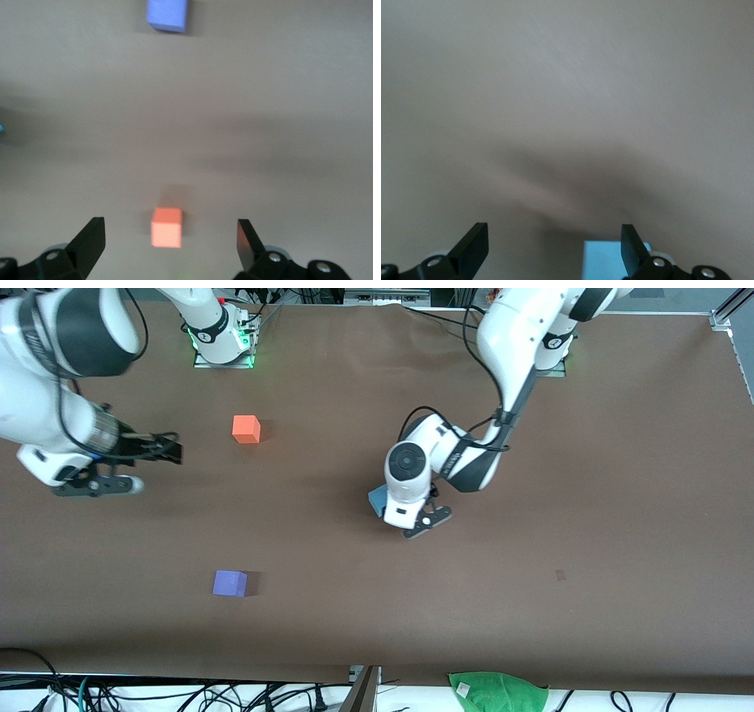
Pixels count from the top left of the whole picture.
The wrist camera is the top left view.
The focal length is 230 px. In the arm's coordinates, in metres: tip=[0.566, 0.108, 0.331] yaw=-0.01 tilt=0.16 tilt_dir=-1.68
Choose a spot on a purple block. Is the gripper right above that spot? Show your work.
Purple block: at (168, 14)
Where the gripper would land: (183, 126)
Gap right in the image ≈ -0.021 m
Gap up in the image ≈ 0.200 m
Image right, in the arm's axes = (cos(yaw), sin(yaw)) = (cos(-0.01), sin(-0.01)) = (1.000, -0.010)
Image up, in the arm's axes = (-sin(yaw), cos(yaw)) = (0.010, 1.000)
Move = gap right · image right + gap up · image up = -0.021 · (1.000, -0.010) + 0.200 · (0.010, 1.000) = (-0.019, 0.200) m
Target = tip + move = (0.566, 0.108) + (-0.019, 0.200) = (0.547, 0.308) m
Length of the move = √((-0.019)² + 0.200²) = 0.201 m
Lined up (within 0.02 m)? 0.201 ≥ 0.02, so no
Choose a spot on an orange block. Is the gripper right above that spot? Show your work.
Orange block: at (167, 226)
Where the gripper would land: (183, 126)
Gap right in the image ≈ -0.038 m
Gap up in the image ≈ -0.213 m
Image right, in the arm's axes = (cos(yaw), sin(yaw)) = (cos(-0.01), sin(-0.01)) = (1.000, -0.010)
Image up, in the arm's axes = (-sin(yaw), cos(yaw)) = (0.010, 1.000)
Move = gap right · image right + gap up · image up = -0.038 · (1.000, -0.010) + (-0.213) · (0.010, 1.000) = (-0.040, -0.213) m
Target = tip + move = (0.566, 0.108) + (-0.040, -0.213) = (0.526, -0.105) m
Length of the move = √((-0.040)² + (-0.213)²) = 0.217 m
Lined up (within 0.02 m)? 0.217 ≥ 0.02, so no
